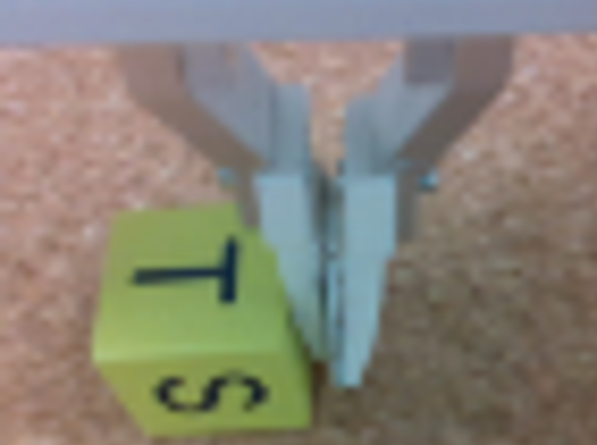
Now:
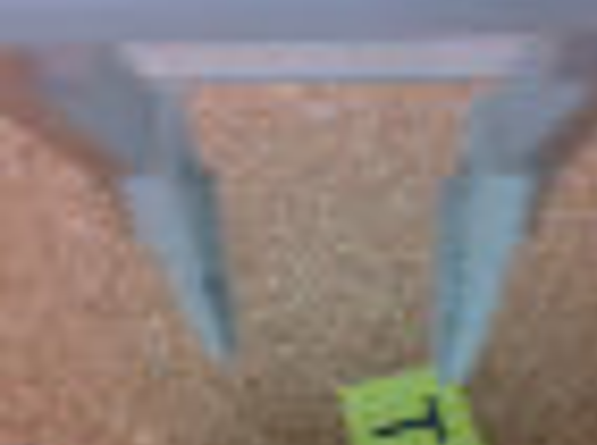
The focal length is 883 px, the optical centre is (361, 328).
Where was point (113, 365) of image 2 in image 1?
out of view
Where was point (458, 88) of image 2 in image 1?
out of view
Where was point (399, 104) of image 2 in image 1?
out of view
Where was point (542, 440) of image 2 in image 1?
out of view
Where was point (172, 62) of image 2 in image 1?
out of view
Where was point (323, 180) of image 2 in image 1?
out of view
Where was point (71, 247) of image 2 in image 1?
out of view
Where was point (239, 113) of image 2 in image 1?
out of view
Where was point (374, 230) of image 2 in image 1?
out of view
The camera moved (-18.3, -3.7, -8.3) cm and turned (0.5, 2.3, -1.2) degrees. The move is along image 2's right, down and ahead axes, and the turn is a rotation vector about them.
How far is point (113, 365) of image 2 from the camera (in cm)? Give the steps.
Same point in image 1: out of view, so can't triangulate
Depth ≈ 30.7 cm
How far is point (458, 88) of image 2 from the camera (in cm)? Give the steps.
Same point in image 1: out of view, so can't triangulate
Depth ≈ 36.4 cm
